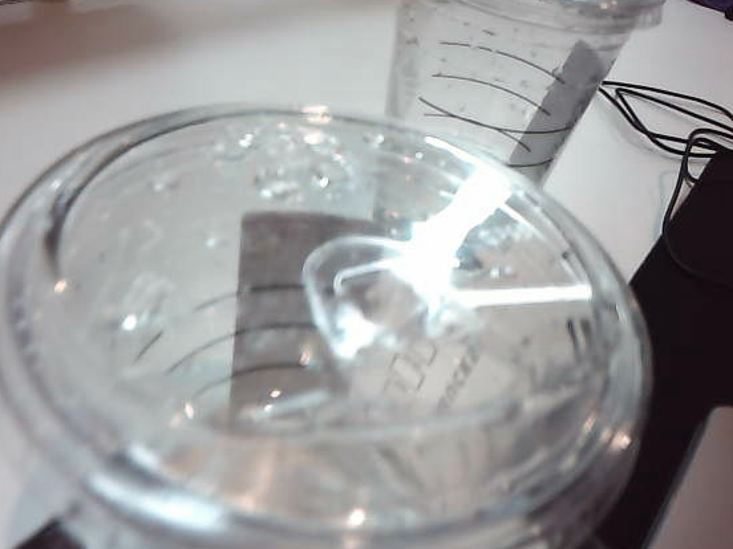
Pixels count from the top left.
Prompt: the depth at the spot at pixel column 565, row 17? A rough figure will do.
Response: ~191 mm

Prompt: how far away is the spot at pixel column 567, row 52 from the camera in this shot
A rough figure will do.
Response: ~202 mm

Prompt: Say how far the spot at pixel column 728, row 386 is from the spot at pixel column 121, row 33. A rough figure will do.
Response: ~395 mm

Prompt: Is the spot at pixel column 121, row 33 located more distant from the camera compared to the spot at pixel column 506, row 53?
Response: yep

Prompt: closer to camera: the spot at pixel column 458, row 20 or the spot at pixel column 114, row 94?
Response: the spot at pixel column 458, row 20

